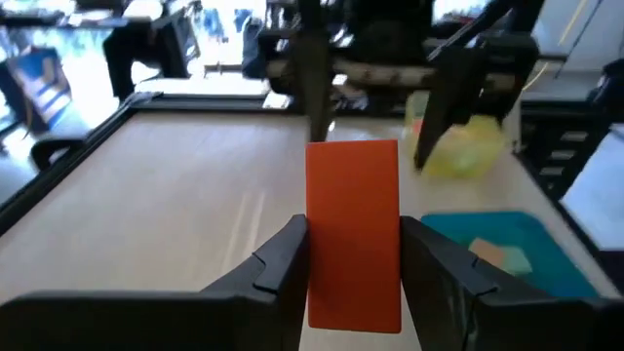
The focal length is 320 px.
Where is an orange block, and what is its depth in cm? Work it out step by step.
Location: (352, 167)
Edge pixels: (351, 142), (354, 330)
Apparent size = √((354 − 351)² + (330 − 142)²) = 188 px
True size ≈ 6.1 cm
Depth = focal length × true size / apparent size = 320 × 6.1 / 188 = 10.4 cm
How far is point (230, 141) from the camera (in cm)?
57.7
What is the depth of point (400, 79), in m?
0.220
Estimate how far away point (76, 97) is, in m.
2.923
